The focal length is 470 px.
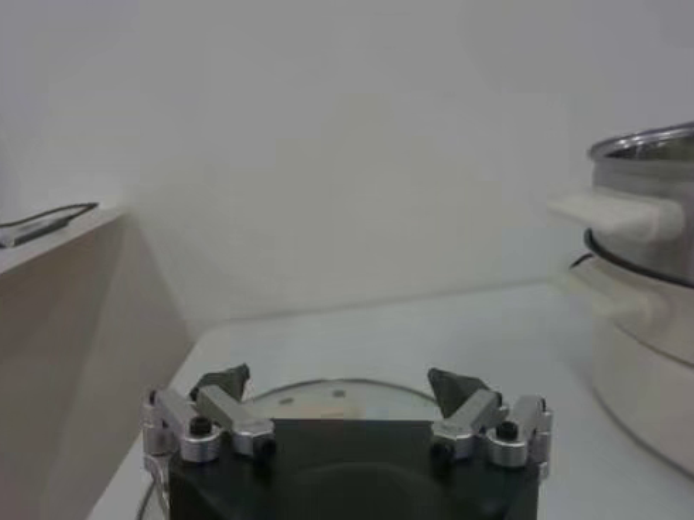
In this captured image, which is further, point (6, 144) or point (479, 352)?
point (6, 144)

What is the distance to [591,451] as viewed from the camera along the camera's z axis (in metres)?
0.367

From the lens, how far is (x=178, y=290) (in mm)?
693

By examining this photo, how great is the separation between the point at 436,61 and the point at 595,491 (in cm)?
50.0

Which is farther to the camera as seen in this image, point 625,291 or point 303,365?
point 303,365

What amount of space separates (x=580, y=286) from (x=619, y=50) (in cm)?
41.6

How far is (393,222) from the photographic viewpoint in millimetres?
666

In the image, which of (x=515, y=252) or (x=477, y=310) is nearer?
(x=477, y=310)

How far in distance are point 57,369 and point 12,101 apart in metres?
0.414

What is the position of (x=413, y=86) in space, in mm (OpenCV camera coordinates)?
(86, -225, 611)

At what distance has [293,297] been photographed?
698 millimetres

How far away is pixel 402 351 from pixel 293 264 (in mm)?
219

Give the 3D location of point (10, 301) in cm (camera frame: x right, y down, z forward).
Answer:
(-52.3, 6.5, 69.0)

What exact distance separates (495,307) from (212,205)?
41.4 centimetres

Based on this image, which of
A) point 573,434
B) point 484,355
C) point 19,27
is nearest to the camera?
point 573,434

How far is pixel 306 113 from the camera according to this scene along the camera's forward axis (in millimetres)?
618

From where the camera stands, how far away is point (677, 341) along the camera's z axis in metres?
0.303

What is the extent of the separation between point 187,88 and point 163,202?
0.161m

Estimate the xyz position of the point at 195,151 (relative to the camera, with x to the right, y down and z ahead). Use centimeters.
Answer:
(-20.9, -14.8, 63.0)

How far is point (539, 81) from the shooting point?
2.004ft

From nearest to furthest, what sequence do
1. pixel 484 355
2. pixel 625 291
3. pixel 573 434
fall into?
pixel 625 291 → pixel 573 434 → pixel 484 355

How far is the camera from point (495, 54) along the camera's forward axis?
0.601 m

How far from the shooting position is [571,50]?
600mm
